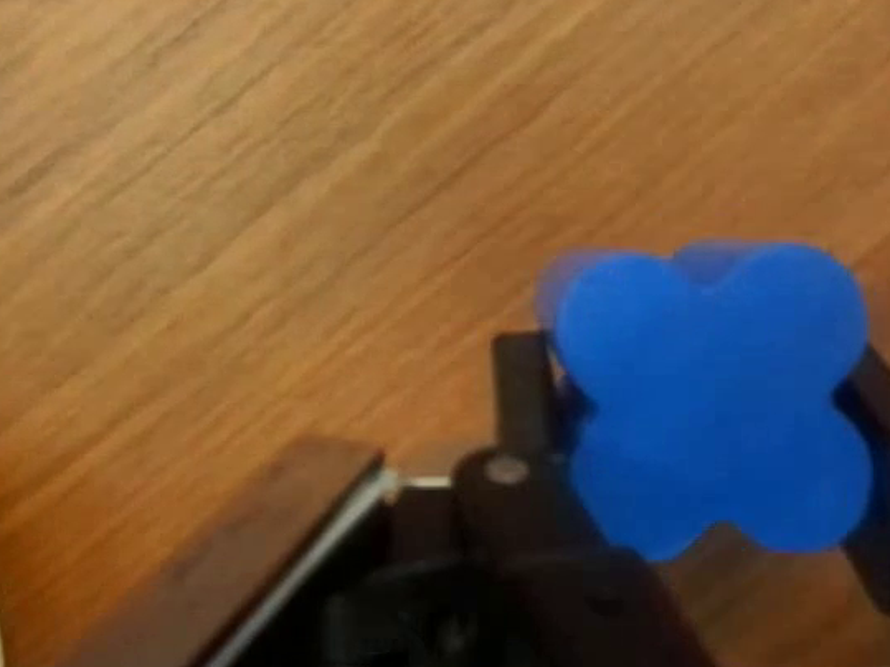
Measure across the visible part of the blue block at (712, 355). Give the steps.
Physical size ≈ 3.6 cm
Opposite edges: (703, 243), (726, 524)
Size in pixels = √((726 - 703)² + (524 - 243)²) = 282 px
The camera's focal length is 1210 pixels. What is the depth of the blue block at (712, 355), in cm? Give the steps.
Depth = focal length × physical size / size in pixels = 1210 × 3.6 / 282 = 15.4 cm
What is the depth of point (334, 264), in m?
0.212
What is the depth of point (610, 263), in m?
0.145
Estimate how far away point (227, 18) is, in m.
0.212
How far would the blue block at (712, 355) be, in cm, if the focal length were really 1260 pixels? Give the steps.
Depth = focal length × physical size / size in pixels = 1260 × 3.6 / 282 = 16.1 cm
